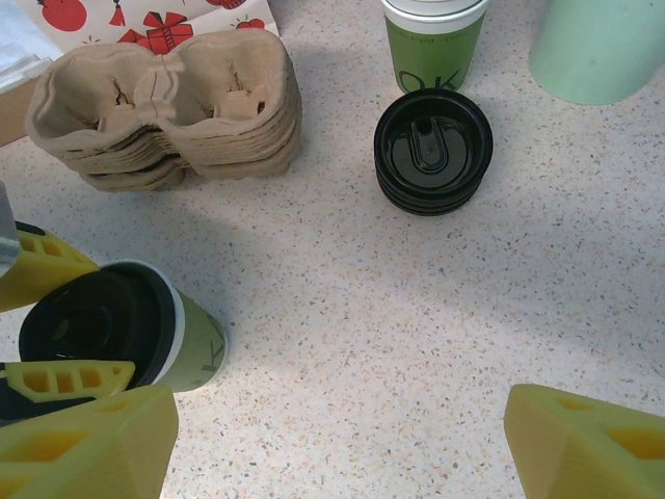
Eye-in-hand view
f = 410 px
Is the takeout coffee located at a straight-line distance of at most 83 millimeters from the gripper's fingertips? Write 1 for yes and 0 for no.
0
Determine if the nested cups sits right or left of the carriers in the picture.
right
Someone wants to drag the black lids to the takeout coffee. Do they drag it right or left in the picture?
left
Which way in the image, up or down, should the robot move the nested cups to put it at the takeout coffee?
down
